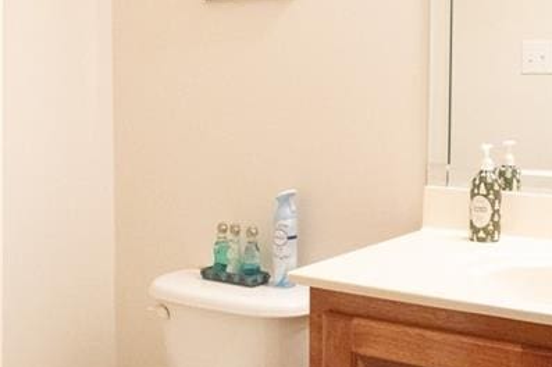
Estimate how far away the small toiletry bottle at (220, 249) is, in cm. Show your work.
Opposite edges: (224, 222), (223, 270)
Real size ≈ 12.0 cm
Size in pixels = √((224 - 223)² + (270 - 222)²) = 48 px
Focal length ≈ 750 px
Depth = focal length · real size / size in pixels = 750 · 12.0 / 48 = 187.5 cm
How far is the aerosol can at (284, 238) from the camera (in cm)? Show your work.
Opposite edges: (286, 190), (283, 287)
Real size ≈ 22.7 cm
Size in pixels = √((286 - 283)² + (287 - 190)²) = 97 px
Depth = focal length · real size / size in pixels = 750 · 22.7 / 97 = 175.5 cm
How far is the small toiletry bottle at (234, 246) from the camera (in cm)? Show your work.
Opposite edges: (235, 223), (233, 275)
Real size ≈ 13.0 cm
Size in pixels = √((235 - 233)² + (275 - 223)²) = 52 px
Depth = focal length · real size / size in pixels = 750 · 13.0 / 52 = 187.5 cm
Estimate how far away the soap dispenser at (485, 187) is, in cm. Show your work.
Opposite edges: (487, 144), (484, 242)
Real size ≈ 20.1 cm
Size in pixels = √((487 - 484)² + (242 - 144)²) = 98 px
Depth = focal length · real size / size in pixels = 750 · 20.1 / 98 = 153.8 cm
